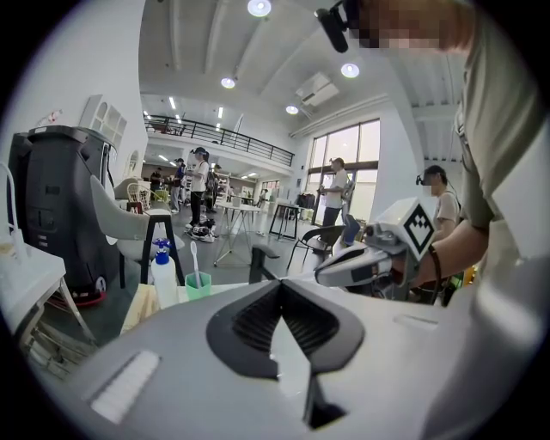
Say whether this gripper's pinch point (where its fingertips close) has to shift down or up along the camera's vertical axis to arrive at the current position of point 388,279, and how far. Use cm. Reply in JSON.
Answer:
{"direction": "down", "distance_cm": 4.2}

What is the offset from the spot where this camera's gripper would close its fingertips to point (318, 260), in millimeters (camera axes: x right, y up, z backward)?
(658, -618, -1885)

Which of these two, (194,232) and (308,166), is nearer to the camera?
(194,232)

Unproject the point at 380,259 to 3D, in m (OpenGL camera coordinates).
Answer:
(0.136, -0.053, -0.140)

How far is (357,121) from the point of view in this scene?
3.585 m

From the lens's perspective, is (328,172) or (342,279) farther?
(328,172)

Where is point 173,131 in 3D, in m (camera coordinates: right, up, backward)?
(-4.370, 3.689, -3.923)

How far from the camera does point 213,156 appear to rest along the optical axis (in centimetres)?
476.4

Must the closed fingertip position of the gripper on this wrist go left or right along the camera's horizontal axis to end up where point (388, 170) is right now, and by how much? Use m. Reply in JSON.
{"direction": "right", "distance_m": 3.043}

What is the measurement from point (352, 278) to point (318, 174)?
606.6 cm

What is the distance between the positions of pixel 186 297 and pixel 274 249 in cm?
186.9

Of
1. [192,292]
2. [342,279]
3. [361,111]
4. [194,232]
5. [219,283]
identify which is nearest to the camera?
[342,279]

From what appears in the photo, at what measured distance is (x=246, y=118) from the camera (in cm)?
492.7

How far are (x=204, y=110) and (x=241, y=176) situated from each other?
3.841m

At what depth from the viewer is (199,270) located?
3.716 feet

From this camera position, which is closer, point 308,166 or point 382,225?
point 382,225

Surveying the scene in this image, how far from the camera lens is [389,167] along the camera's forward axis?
274.4 cm

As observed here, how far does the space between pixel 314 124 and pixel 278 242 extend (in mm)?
5395

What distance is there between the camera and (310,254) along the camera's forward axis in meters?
2.208

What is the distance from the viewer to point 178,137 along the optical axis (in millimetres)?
3577

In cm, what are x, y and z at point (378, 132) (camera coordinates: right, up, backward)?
(332.5, 286.1, -312.2)

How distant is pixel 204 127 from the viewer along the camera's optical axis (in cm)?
456.1

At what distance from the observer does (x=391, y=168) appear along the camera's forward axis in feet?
8.861

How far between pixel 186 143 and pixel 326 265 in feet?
19.010

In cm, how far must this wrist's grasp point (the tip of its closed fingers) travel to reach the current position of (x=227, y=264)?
146.0

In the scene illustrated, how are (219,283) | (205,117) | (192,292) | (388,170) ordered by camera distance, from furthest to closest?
(205,117) → (388,170) → (219,283) → (192,292)

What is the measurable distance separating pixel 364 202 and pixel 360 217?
530 millimetres
